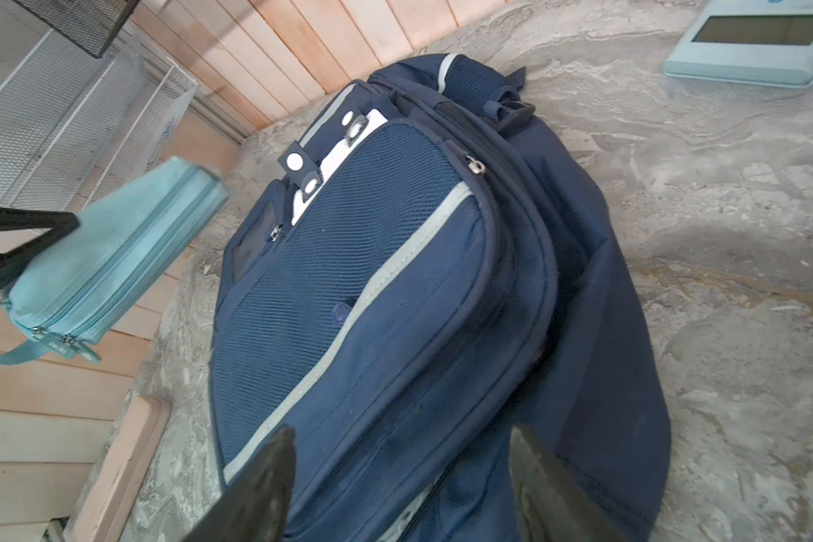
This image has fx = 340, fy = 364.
**Question:** If the light blue pouch gets towed away from the middle of the image, which side goes last, right or left?
**Answer:** right

**Question:** Is the light blue pouch's pixel x-coordinate less than half the image width?
**Answer:** yes

